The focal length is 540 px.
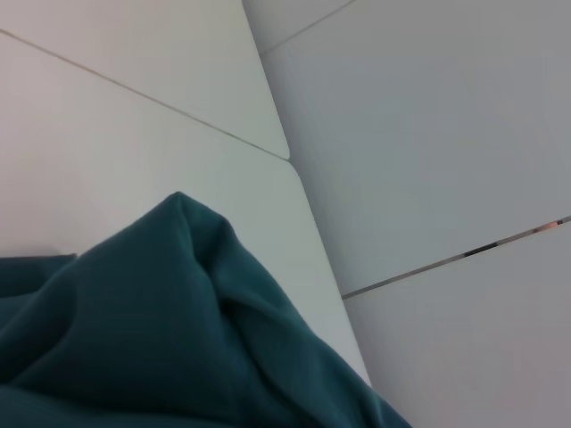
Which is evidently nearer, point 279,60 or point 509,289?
point 509,289

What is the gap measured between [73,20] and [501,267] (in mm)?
538

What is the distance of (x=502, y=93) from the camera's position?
0.675 metres

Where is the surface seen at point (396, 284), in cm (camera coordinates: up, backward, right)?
(-8.9, -72.4, 15.5)

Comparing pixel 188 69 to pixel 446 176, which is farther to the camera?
pixel 446 176

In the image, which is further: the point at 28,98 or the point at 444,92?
the point at 444,92

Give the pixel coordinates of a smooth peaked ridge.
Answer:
(179, 312)

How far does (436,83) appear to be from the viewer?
71.1 cm

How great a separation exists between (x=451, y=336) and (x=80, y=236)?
50.8cm

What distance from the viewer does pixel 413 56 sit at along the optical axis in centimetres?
72.6

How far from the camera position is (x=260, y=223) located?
0.588 meters

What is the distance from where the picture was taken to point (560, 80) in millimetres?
647

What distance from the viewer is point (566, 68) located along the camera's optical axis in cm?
64.5

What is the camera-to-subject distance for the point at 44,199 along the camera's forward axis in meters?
0.327

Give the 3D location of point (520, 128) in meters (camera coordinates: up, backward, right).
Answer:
(0.108, -0.664, 0.291)

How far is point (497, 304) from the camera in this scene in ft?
2.194

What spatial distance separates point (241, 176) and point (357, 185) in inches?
8.68

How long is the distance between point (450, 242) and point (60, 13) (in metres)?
0.510
